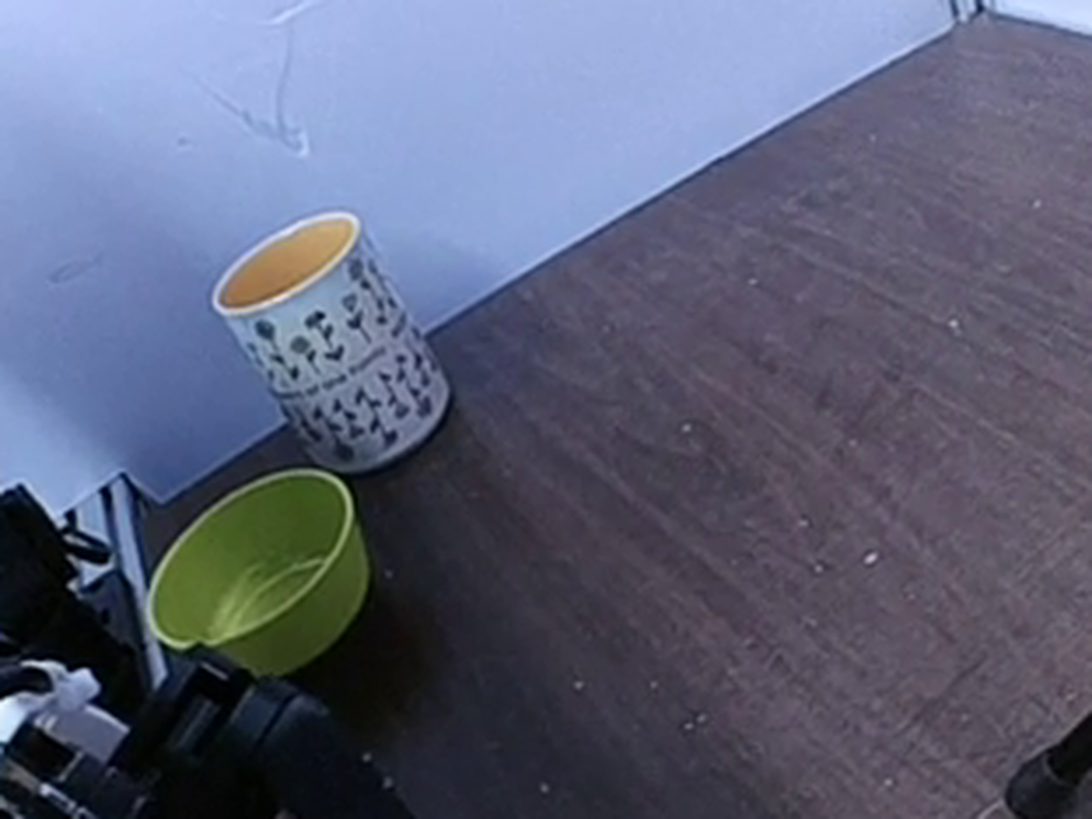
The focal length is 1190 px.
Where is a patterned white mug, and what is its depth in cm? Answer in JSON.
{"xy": [309, 306], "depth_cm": 57.4}
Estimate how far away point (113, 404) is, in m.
0.73
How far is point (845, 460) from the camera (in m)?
0.51
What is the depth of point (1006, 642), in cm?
40.7
